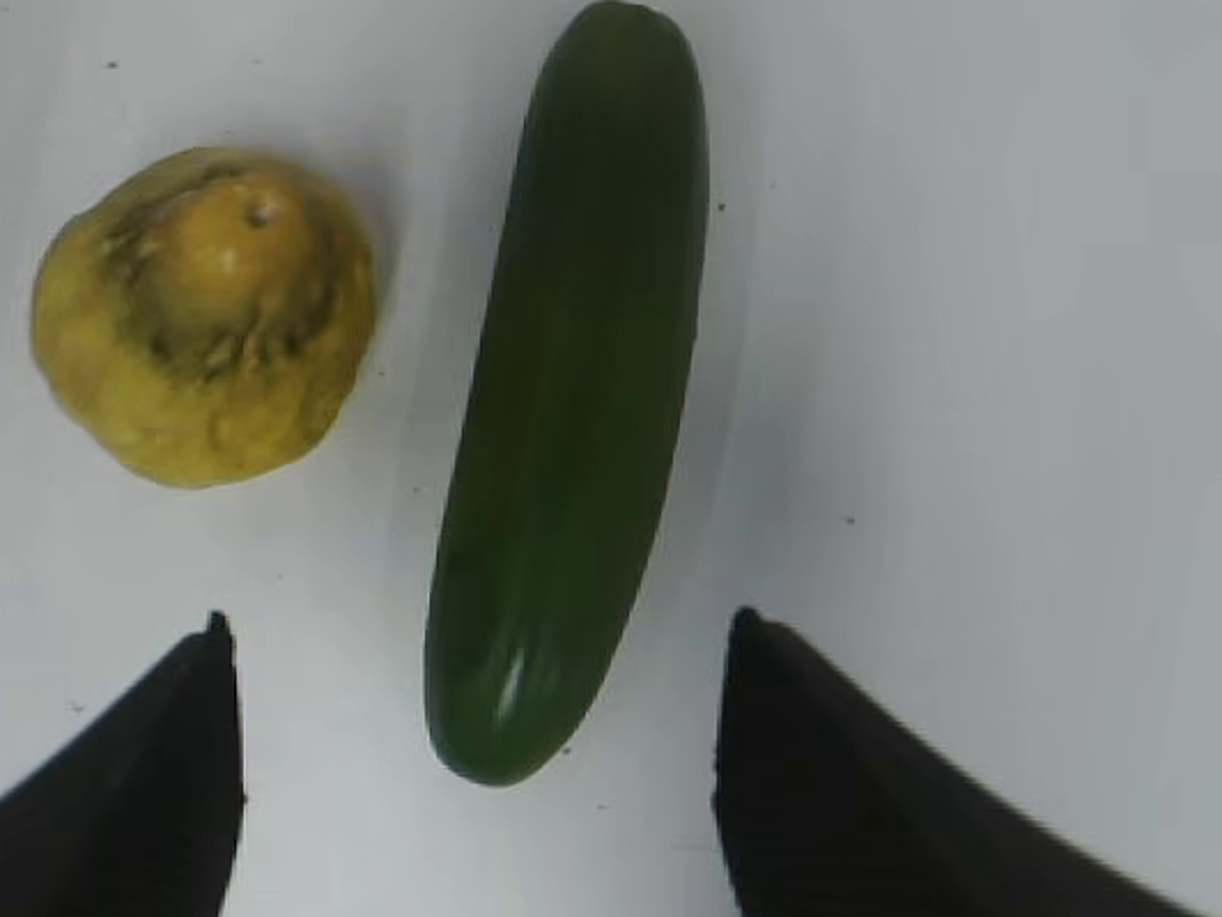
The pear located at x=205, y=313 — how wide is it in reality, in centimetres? Somewhere near 7.2 centimetres.
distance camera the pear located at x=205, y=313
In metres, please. 0.204 metres, roughly.
